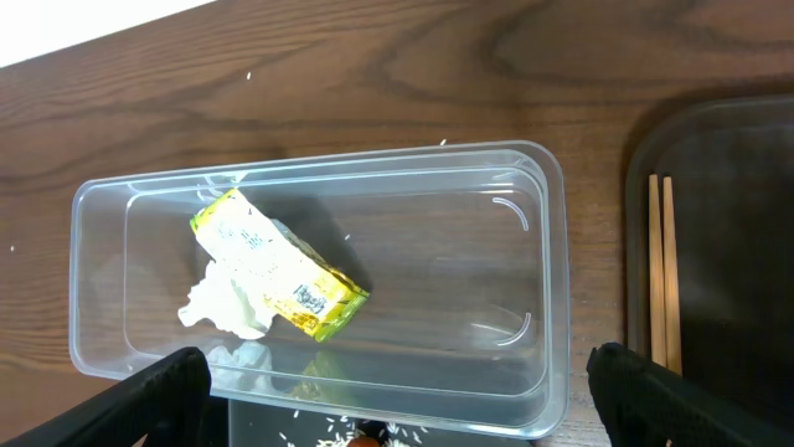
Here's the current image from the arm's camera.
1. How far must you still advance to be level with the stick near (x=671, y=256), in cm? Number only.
13.5
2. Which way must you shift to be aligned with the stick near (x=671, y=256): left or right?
right
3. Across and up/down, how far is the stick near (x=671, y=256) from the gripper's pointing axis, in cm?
16.2 to the right, 5.0 down
